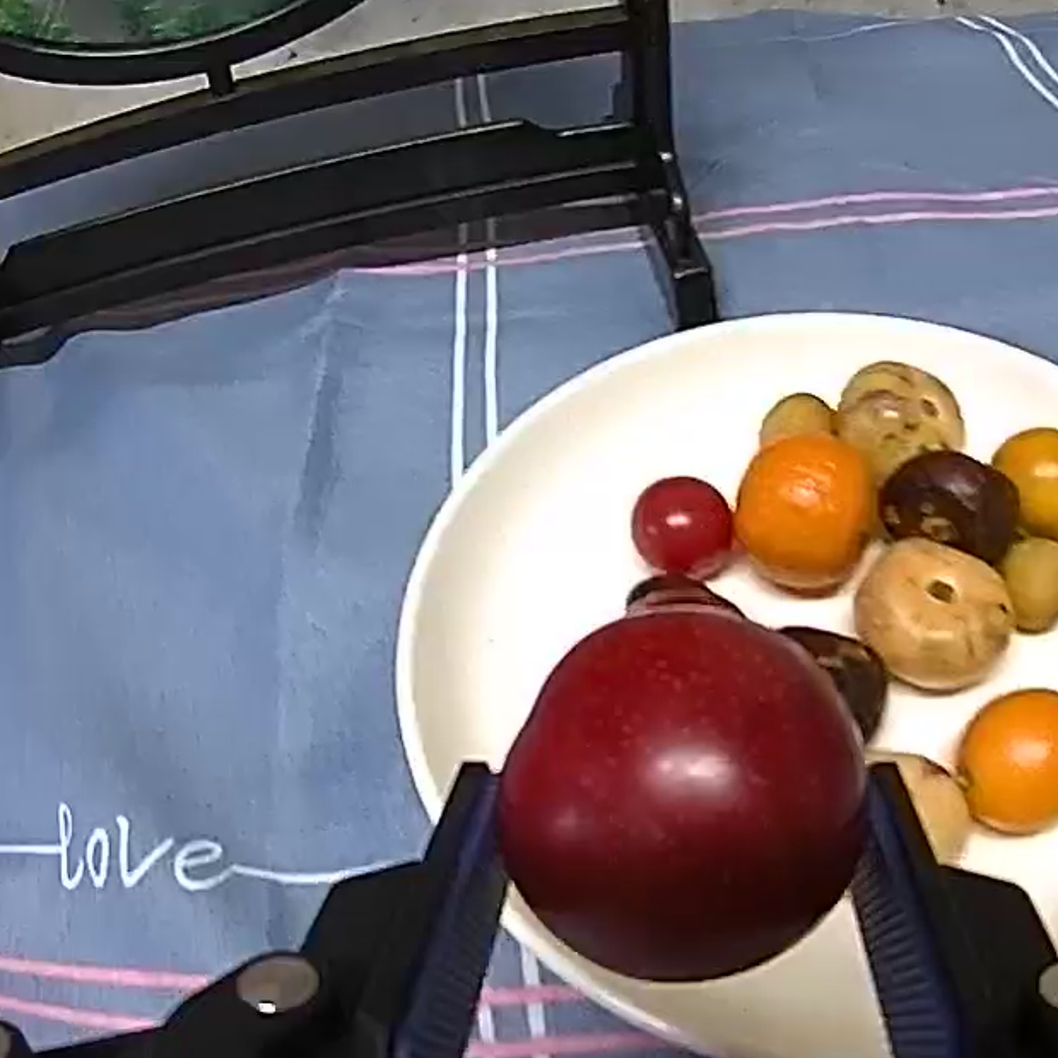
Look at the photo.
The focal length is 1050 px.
- the dark red fruit at (687, 764) span across: 0.037 m
- farther object (the dark red fruit at (687, 764) | the white plate): the white plate
